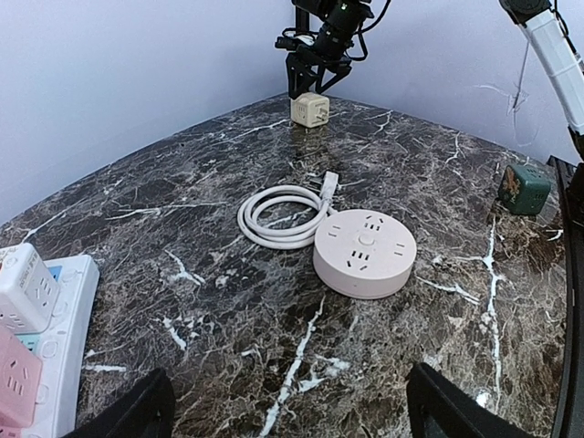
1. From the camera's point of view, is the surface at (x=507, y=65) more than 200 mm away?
Yep.
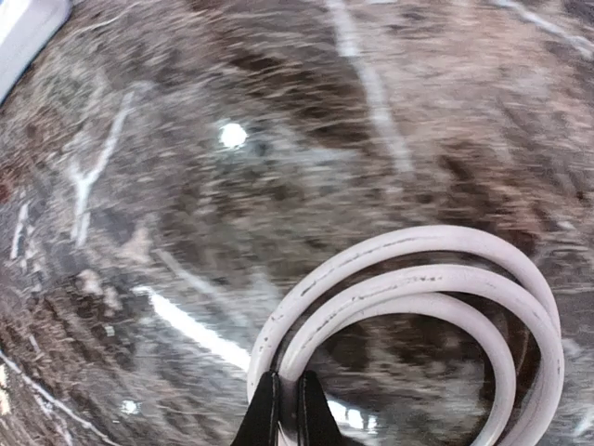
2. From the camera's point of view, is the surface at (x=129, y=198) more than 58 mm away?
Yep.
